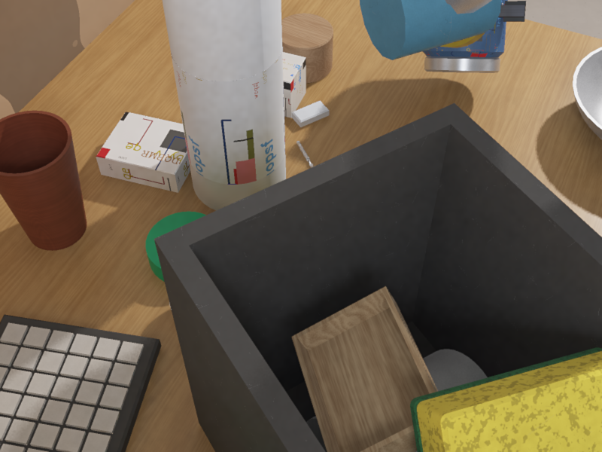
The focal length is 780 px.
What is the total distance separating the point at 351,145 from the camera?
761mm

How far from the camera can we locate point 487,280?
499 millimetres

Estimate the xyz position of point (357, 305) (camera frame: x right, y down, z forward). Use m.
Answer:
(0.032, 0.046, 0.446)

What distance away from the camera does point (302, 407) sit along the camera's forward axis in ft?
1.908

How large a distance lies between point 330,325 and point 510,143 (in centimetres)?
38.9

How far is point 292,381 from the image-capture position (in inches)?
22.99

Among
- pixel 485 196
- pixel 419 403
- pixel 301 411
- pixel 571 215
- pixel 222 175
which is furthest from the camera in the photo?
pixel 222 175

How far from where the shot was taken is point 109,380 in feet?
1.906

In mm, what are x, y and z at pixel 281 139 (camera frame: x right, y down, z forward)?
(-17, -75, 675)

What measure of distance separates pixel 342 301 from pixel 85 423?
0.206 metres

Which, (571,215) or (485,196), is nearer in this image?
(571,215)

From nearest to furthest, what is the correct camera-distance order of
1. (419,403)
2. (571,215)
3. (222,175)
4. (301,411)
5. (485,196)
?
(419,403), (571,215), (485,196), (301,411), (222,175)

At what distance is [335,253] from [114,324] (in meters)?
0.233

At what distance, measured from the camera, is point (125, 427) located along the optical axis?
560 millimetres

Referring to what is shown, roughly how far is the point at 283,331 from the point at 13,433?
8.29 inches

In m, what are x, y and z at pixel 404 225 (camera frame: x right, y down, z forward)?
(0.068, 0.000, 0.514)

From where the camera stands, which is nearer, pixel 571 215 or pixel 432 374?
pixel 571 215

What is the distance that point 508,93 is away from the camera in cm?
80.8

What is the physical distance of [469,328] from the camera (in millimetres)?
548

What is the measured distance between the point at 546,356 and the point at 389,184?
0.143m

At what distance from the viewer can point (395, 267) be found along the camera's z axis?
1.797 feet

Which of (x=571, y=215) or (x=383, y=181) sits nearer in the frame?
(x=571, y=215)

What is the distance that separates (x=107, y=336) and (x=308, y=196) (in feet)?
0.840
